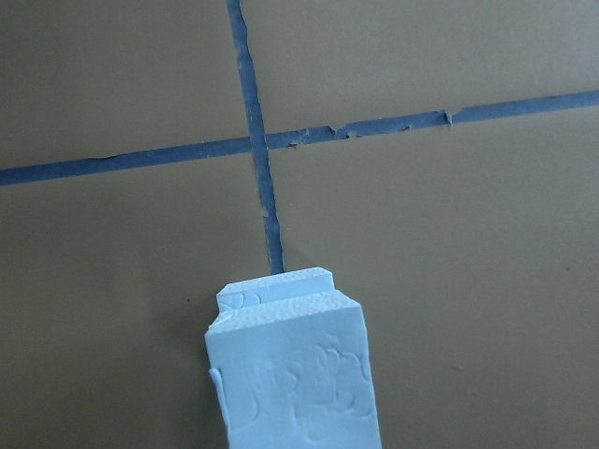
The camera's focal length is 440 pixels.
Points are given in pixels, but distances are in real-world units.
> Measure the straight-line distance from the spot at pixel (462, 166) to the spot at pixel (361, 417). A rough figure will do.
191 mm
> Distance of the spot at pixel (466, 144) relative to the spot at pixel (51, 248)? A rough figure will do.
274 mm
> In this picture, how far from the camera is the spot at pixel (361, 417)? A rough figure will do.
162 mm
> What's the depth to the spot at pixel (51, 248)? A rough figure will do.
267 mm
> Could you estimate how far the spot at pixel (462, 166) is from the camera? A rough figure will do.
291 mm
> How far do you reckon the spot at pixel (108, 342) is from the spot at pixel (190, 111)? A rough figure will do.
153 mm
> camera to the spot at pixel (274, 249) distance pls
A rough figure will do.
279 mm
